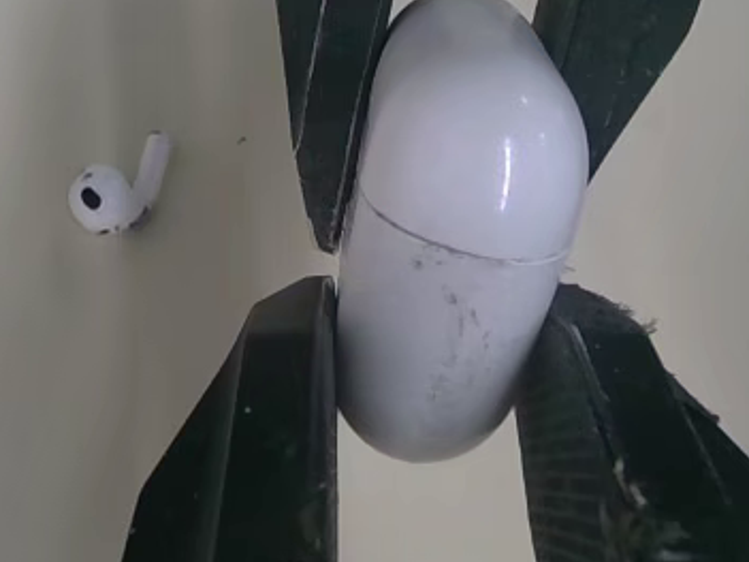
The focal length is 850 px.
teleop here, will the glossy white pill-shaped earbud case fit between the pads at 4 centimetres open? Answer yes or no. Yes.
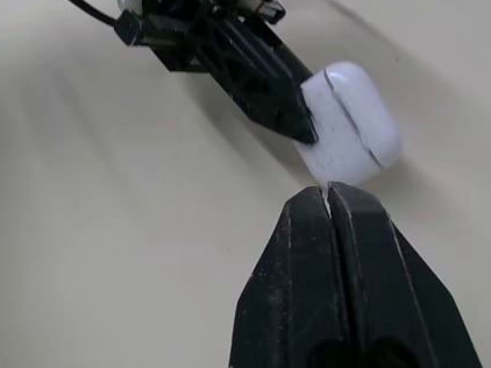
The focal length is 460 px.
teleop here, will the case fit between the pads at 2 centimetres open? Answer yes or no. No.
